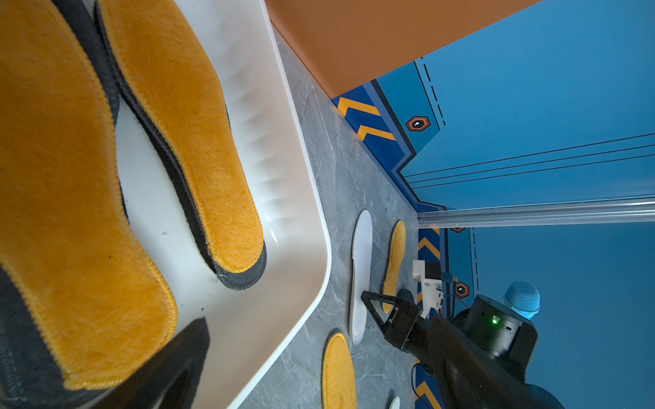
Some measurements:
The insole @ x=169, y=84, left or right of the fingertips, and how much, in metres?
Left by 0.12 metres.
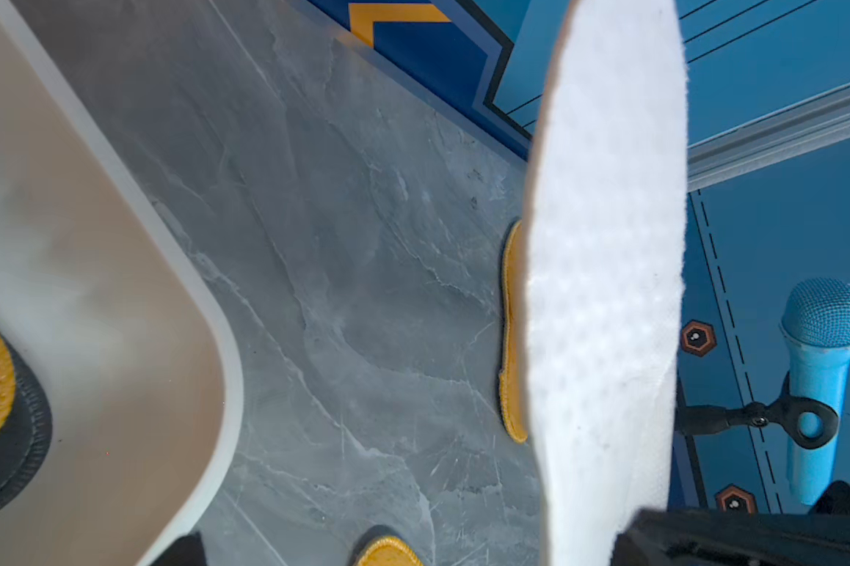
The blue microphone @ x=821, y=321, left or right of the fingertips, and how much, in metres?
Right by 0.29 metres.
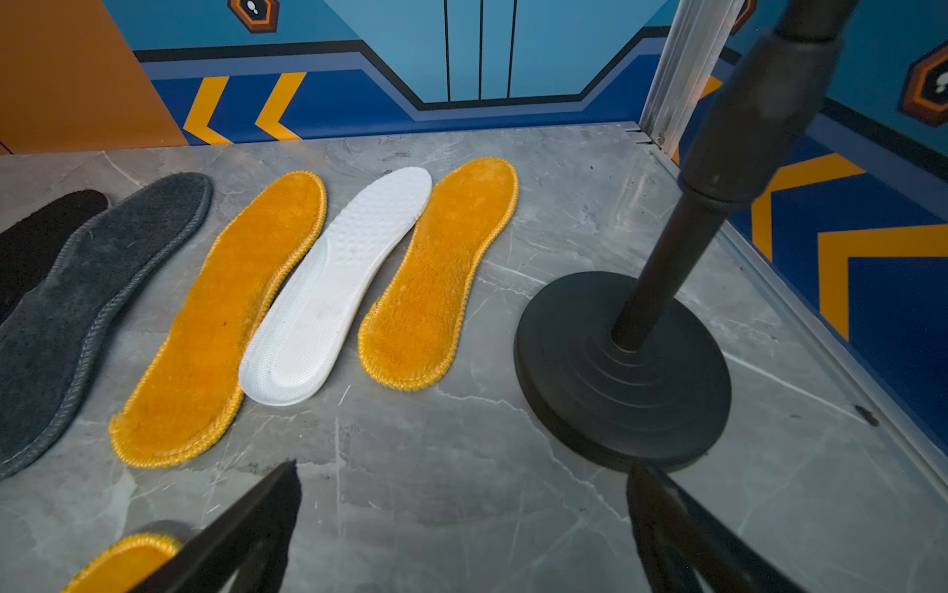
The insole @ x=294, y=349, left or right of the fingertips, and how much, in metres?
Left by 0.10 metres.
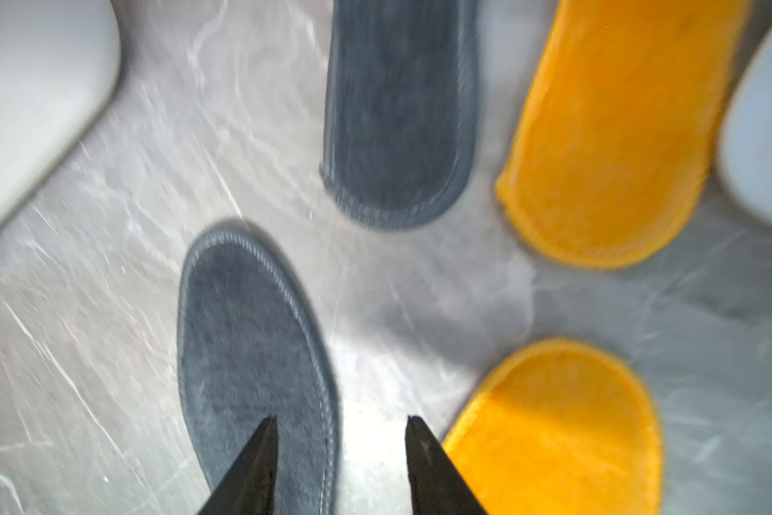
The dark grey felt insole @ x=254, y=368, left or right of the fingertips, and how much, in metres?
Left by 0.05 metres.
